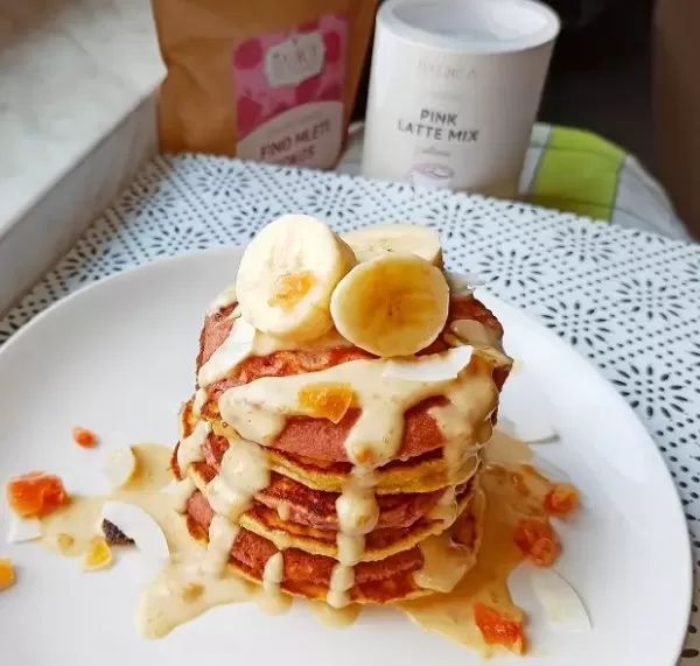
Okay, and how long is the pancake near (337, 355)? (in cm) Format: JSON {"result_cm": 8.0}
Okay, and how long is the coconut flake near (431, 365)? (in cm) Format: JSON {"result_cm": 2.4}
Find the distance between the stack of pancakes near (313, 464) and the dried apricot piece near (35, 493). (in cm) Format: JSON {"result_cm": 9.0}
What's the grasp width for the stack of pancakes? (in cm) Format: JSON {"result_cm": 8.4}
How wide is the dried apricot piece near (35, 493), so I know how far to open the claw? (in cm) Format: JSON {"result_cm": 1.7}
Compared to 7cm, is the banana slice near (292, 278) wider? Format: JSON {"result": false}
